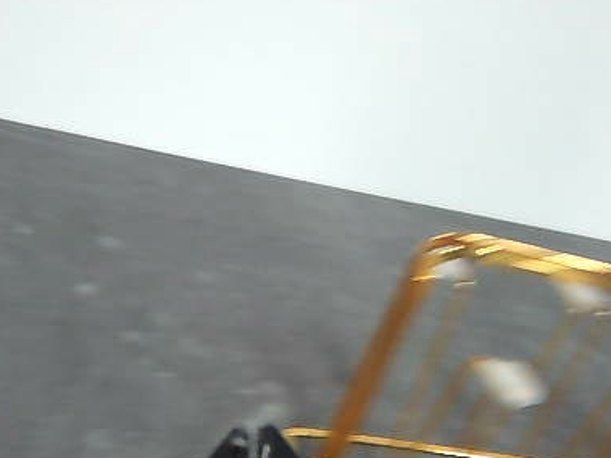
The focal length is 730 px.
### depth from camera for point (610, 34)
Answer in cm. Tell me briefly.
From the viewpoint of this photo, point (610, 34) is 82.0 cm away.

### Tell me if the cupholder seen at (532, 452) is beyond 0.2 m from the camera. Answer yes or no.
yes

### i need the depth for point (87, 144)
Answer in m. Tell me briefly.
The camera is separated from point (87, 144) by 0.719 m.

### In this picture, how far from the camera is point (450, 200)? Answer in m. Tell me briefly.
The range from the camera to point (450, 200) is 0.886 m.

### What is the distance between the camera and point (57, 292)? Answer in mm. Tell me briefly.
Point (57, 292) has a depth from the camera of 494 mm.

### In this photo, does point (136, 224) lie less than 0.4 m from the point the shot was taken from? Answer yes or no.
no

